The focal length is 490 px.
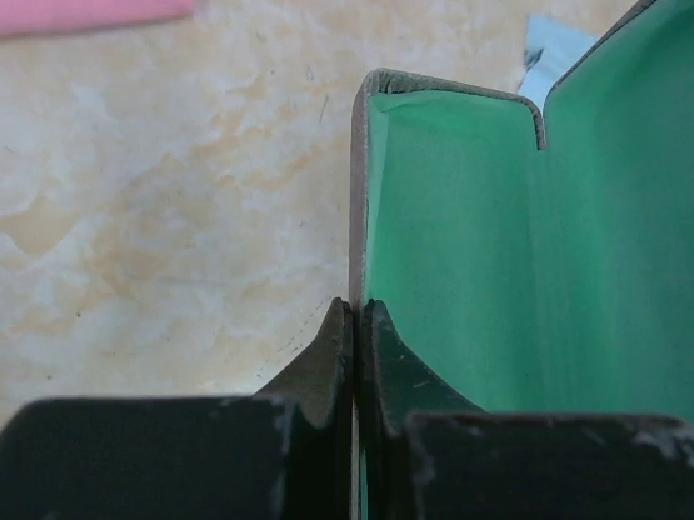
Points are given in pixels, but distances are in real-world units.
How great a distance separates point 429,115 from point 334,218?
0.530ft

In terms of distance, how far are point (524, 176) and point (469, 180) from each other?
21 mm

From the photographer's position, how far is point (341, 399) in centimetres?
8.0

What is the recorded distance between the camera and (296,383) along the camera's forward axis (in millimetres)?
86

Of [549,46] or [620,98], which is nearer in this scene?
[620,98]

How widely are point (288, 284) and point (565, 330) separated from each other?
18.6cm

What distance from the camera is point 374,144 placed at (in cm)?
16.4

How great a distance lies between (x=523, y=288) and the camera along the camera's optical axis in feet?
0.561

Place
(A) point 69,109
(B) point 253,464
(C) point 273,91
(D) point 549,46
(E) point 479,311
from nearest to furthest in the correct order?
1. (B) point 253,464
2. (E) point 479,311
3. (A) point 69,109
4. (C) point 273,91
5. (D) point 549,46

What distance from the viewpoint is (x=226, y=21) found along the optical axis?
0.308 m

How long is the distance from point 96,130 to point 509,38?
311mm

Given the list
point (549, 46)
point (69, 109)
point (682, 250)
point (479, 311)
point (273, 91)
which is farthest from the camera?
point (549, 46)

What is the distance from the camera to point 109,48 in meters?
0.284

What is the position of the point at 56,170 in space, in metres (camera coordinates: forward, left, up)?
(0.272, 0.161, 0.050)

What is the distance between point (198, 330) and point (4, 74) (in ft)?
0.576

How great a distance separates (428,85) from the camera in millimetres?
167

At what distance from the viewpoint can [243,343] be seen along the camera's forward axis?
30.2 cm

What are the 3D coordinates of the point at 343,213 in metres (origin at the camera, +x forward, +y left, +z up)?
(0.329, 0.002, 0.032)

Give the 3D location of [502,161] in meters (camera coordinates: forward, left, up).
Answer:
(0.177, -0.057, 0.036)

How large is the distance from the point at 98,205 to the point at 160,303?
0.065 m

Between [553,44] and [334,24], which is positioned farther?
[553,44]

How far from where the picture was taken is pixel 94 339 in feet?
0.900
